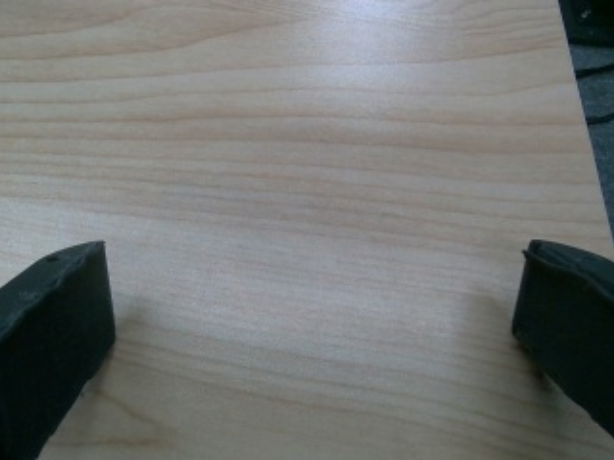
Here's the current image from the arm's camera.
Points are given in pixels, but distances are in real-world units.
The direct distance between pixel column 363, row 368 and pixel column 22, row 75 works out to 14 cm.
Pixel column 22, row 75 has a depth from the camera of 13 cm.
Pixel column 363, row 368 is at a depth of 9 cm.
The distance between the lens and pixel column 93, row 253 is 7 cm.
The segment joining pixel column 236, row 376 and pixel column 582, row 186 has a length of 11 cm.
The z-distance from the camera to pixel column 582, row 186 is 12 cm.
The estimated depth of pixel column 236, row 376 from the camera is 9 cm.
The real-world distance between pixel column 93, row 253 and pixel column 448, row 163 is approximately 9 cm.
